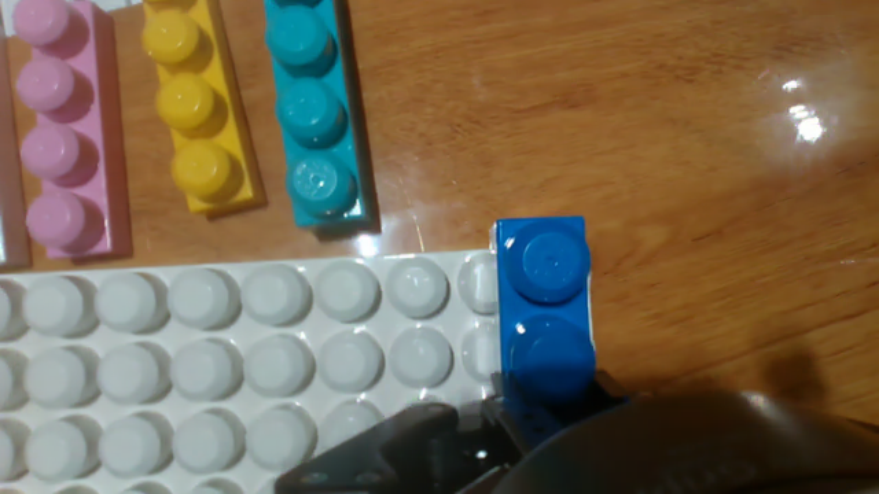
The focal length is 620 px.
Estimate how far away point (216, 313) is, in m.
0.27
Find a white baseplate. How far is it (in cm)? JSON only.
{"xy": [361, 357], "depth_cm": 27.3}
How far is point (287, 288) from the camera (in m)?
0.27
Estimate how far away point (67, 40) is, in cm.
29.2
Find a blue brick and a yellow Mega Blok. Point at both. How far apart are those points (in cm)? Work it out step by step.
Blue brick: at (319, 109), depth ~ 25.9 cm
Yellow Mega Blok: at (214, 173), depth ~ 27.7 cm
Difference across the image ~ 5.6 cm
Depth difference = 27.7 - 25.9 = 1.8 cm
Distance = sqrt(difference across the image**2 + depth difference**2) = sqrt(5.6**2 + 1.8**2) = 5.9 cm
